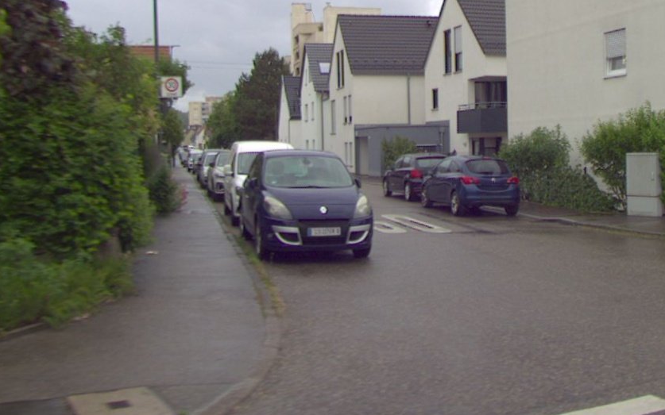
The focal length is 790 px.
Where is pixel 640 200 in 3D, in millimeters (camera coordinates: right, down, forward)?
(7229, -148, 17966)

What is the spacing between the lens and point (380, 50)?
4690 centimetres

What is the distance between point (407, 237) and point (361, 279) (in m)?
4.71

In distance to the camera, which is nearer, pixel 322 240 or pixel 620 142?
pixel 322 240

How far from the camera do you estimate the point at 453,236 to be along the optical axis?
14768 mm

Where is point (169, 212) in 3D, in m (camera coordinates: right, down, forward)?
(-3.72, 0.09, 18.61)

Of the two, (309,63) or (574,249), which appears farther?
(309,63)

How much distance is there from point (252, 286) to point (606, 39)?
16074 mm

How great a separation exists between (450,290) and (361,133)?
3706cm

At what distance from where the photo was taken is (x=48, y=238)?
862 cm

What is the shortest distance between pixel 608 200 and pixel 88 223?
46.3ft

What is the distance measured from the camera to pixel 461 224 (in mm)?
16967

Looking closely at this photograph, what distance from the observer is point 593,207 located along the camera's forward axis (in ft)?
63.9

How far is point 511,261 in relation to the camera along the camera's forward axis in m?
11.6

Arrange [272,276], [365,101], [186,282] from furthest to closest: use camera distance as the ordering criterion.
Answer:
[365,101] → [272,276] → [186,282]

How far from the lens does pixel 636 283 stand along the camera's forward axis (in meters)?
9.66

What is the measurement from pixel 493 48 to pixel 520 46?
10.0 meters

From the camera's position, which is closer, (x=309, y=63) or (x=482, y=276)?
(x=482, y=276)

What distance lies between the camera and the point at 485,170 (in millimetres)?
19335

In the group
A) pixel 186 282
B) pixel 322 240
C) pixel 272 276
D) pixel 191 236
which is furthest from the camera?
pixel 191 236

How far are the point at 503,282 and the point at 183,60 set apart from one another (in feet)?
60.1

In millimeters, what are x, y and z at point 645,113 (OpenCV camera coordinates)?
(7621, -2209, 18530)

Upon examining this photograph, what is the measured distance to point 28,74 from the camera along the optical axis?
843cm
